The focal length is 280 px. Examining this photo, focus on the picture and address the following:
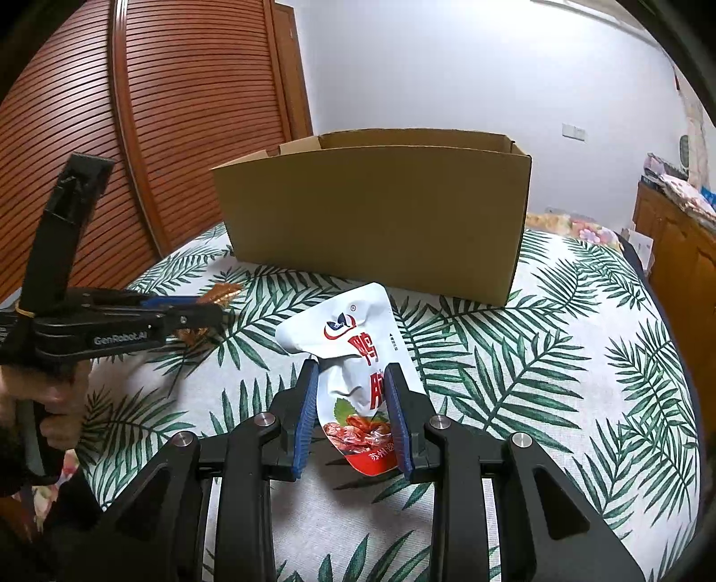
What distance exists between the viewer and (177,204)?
714 mm

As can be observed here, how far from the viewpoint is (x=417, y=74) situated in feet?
4.597

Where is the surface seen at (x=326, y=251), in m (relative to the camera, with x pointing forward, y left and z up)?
(0.256, 0.023, 0.042)

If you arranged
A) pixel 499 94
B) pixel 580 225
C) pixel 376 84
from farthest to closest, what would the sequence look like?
pixel 376 84, pixel 499 94, pixel 580 225

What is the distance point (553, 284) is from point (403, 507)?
0.239m

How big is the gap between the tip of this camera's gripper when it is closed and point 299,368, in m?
0.066

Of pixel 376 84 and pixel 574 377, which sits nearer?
pixel 574 377

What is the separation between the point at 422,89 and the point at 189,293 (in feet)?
6.458

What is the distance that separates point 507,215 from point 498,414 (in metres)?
0.129

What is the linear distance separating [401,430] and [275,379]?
0.403 feet

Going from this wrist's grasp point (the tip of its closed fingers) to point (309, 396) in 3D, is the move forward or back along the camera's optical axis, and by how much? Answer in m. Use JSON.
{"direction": "back", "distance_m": 0.032}

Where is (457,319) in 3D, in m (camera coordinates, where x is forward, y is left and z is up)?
(0.204, -0.083, -0.018)

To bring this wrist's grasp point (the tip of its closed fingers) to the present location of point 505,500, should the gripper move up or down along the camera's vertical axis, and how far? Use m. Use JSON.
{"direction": "down", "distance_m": 0.020}

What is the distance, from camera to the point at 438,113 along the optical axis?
152.5cm

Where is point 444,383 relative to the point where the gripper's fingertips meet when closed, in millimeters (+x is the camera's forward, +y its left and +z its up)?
(30, -57, -18)

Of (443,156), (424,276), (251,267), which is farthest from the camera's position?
(251,267)

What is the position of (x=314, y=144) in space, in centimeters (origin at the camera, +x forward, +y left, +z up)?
(40.9, 6.1, 25.4)

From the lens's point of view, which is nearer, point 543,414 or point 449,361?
point 543,414

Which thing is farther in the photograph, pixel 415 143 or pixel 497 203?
pixel 415 143

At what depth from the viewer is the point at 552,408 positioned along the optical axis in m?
0.126

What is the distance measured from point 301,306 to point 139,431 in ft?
0.578

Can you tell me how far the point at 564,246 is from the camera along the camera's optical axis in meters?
0.275

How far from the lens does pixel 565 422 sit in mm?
116

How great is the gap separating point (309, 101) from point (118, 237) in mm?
1957

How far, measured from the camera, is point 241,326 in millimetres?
227

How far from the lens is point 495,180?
0.150 meters

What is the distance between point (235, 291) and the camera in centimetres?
21.8
